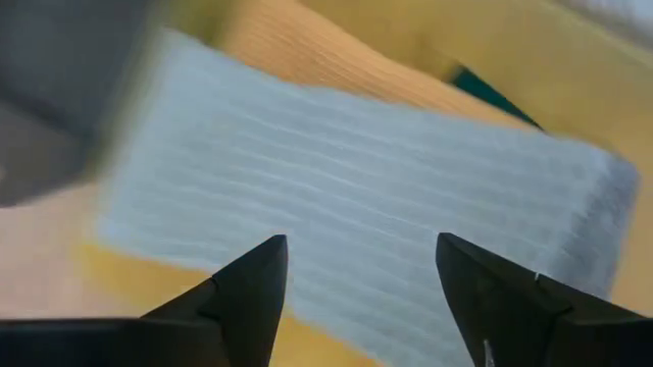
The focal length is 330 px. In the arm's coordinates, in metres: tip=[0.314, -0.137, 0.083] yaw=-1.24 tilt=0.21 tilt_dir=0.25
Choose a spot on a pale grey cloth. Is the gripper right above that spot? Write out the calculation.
Pale grey cloth: pixel (347, 194)
Where the gripper would land: (352, 223)
Offset right in the image ≈ -0.002 m
Offset up in the image ≈ 0.012 m
Image right, in the arm's axes = (cos(yaw), sin(yaw)) = (cos(-1.24), sin(-1.24)) = (0.325, -0.946)
Image up, in the arm's axes = (-sin(yaw), cos(yaw)) = (0.946, 0.325)
Move = offset right * image right + offset up * image up = -0.002 * (0.325, -0.946) + 0.012 * (0.946, 0.325) = (0.011, 0.006) m
Target = tip + move = (0.314, -0.137) + (0.011, 0.006) = (0.325, -0.131) m
Distance to move = sqrt(0.011^2 + 0.006^2) = 0.013 m
Lined up (within 0.02 m)? 0.013 < 0.02, so yes
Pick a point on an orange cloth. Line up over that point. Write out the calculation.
Orange cloth: pixel (296, 51)
Where the gripper would land: (352, 223)
Offset right in the image ≈ -0.024 m
Offset up in the image ≈ 0.076 m
Image right, in the arm's axes = (cos(yaw), sin(yaw)) = (cos(-1.24), sin(-1.24)) = (0.325, -0.946)
Image up, in the arm's axes = (-sin(yaw), cos(yaw)) = (0.946, 0.325)
Move = offset right * image right + offset up * image up = -0.024 * (0.325, -0.946) + 0.076 * (0.946, 0.325) = (0.064, 0.047) m
Target = tip + move = (0.314, -0.137) + (0.064, 0.047) = (0.378, -0.090) m
Distance to move = sqrt(0.064^2 + 0.047^2) = 0.079 m
Lined up to begin with (within 0.02 m)? 0.079 >= 0.02, so no
